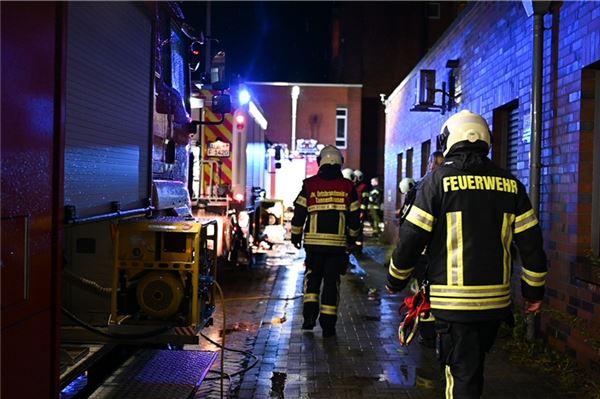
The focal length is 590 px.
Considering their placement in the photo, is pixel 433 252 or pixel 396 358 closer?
pixel 433 252

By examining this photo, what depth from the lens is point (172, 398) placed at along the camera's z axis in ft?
11.5

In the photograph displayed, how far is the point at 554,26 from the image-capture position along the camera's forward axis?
5520 millimetres

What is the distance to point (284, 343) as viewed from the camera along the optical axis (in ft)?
19.4

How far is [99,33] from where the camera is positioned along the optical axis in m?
3.29

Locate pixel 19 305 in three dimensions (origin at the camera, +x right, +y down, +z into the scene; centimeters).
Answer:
(-95, 36, 199)

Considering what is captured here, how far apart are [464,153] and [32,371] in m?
2.51

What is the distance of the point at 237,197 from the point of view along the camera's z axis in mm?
9625

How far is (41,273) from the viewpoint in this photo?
2.14 metres

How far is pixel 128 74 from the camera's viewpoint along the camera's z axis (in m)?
3.85

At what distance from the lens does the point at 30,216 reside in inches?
81.2

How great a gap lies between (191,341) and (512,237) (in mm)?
2166

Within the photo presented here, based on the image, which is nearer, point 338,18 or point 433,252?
point 433,252

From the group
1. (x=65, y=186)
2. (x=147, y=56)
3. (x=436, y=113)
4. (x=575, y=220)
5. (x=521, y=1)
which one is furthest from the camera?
(x=436, y=113)

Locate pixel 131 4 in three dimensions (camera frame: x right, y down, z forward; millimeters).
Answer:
(-1087, -1257, 3812)

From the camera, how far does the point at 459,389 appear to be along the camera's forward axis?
3.27 meters

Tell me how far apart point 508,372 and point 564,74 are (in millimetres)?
2672

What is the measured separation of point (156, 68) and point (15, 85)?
108 inches

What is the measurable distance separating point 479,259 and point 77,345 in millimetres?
2608

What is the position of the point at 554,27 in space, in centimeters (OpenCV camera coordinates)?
(237, -160, 552)

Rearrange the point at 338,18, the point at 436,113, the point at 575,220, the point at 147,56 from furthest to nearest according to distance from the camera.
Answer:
the point at 338,18 → the point at 436,113 → the point at 575,220 → the point at 147,56

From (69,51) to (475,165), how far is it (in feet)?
7.44

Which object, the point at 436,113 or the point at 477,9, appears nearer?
the point at 477,9
